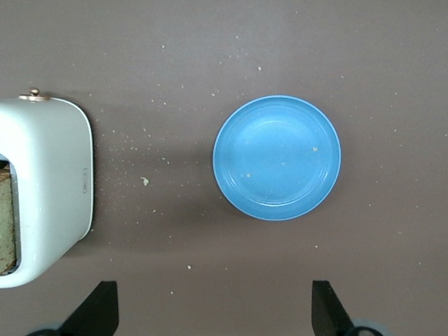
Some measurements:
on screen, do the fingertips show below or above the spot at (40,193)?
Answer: below
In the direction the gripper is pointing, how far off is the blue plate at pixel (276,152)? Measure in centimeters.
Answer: 36.7
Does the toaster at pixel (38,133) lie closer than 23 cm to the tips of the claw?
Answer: no
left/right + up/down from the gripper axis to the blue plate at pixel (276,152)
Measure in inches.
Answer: 2.9 right, then 1.8 up
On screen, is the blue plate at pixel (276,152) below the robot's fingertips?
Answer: no
